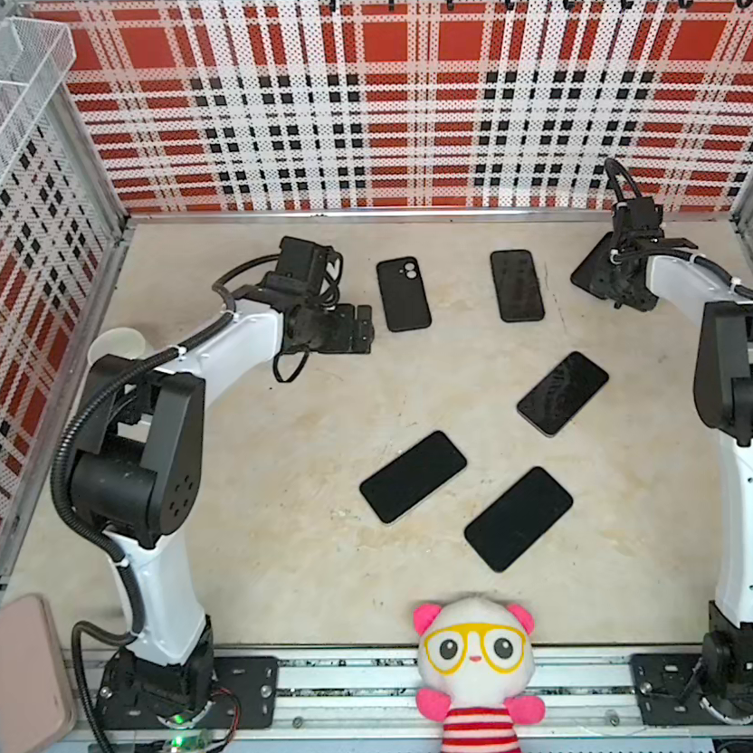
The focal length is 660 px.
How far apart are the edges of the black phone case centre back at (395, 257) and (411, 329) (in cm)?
14.4
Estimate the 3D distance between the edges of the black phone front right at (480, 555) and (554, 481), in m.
0.142
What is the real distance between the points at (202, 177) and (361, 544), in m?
0.716
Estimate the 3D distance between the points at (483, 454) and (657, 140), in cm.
63.4
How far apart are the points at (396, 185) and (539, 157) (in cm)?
27.2
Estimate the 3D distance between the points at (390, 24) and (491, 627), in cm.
81.1
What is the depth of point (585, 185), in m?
1.254
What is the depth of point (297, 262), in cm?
78.5
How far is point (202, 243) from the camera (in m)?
1.236
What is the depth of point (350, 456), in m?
0.935
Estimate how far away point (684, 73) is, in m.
1.059
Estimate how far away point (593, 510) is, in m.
0.887
